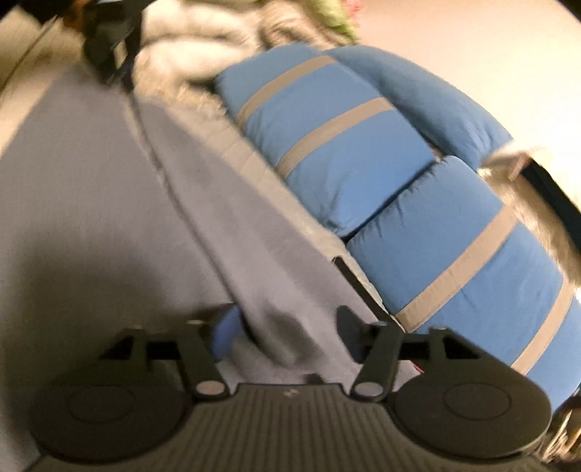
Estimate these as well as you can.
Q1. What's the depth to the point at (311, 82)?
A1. Approx. 572 millimeters

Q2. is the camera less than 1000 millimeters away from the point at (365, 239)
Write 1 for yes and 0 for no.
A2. 1

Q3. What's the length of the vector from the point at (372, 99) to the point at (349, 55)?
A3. Approx. 300 millimeters

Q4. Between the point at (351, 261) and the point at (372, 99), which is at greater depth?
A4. The point at (372, 99)

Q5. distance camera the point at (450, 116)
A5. Approx. 529 millimeters

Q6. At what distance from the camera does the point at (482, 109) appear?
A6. Approx. 558 millimeters

